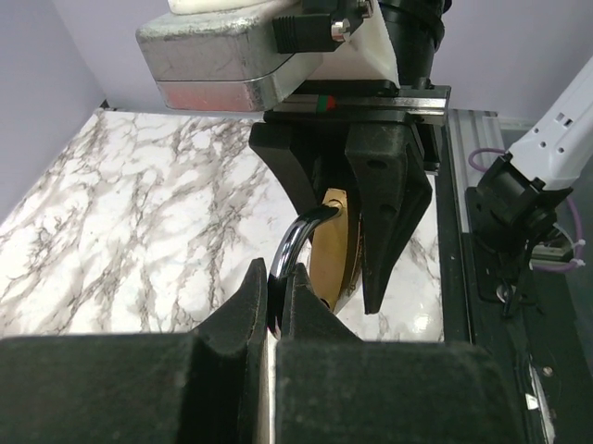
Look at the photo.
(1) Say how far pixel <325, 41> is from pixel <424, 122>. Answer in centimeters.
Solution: 6.2
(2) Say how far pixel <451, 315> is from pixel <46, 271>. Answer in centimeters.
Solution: 58.4
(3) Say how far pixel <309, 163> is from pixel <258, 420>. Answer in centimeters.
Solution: 11.4
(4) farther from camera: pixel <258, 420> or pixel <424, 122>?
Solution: pixel <424, 122>
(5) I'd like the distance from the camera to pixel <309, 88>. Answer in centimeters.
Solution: 14.3
